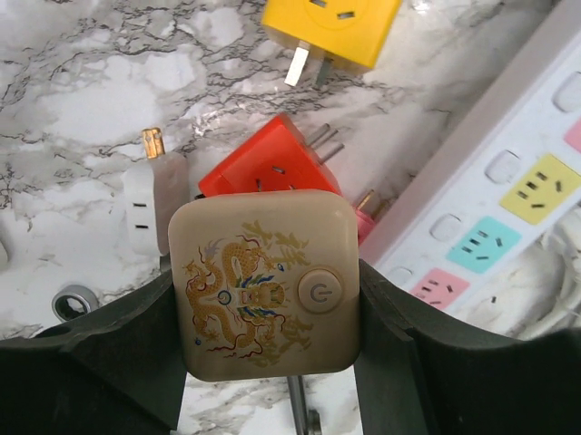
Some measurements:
In a coordinate system for this image where y increases upward, would the beige square plug get a lower y value than the socket? -> yes
If this photo were rotated 90 degrees clockwise, would the beige square plug end up above or below the socket? -> above
To drag a selection box from the center of the beige square plug to the center of the red cube adapter located at x=272, y=168 in top-origin pixel coordinates, would the y displacement be positive or negative? -> negative
Asked which side of the red cube adapter located at x=272, y=168 the white adapter located at x=150, y=199 is on, which answer would be a lie, right or left? -> right
If the socket were pulled directly toward the white adapter located at x=150, y=199, would it move to the left or right in the image? -> left
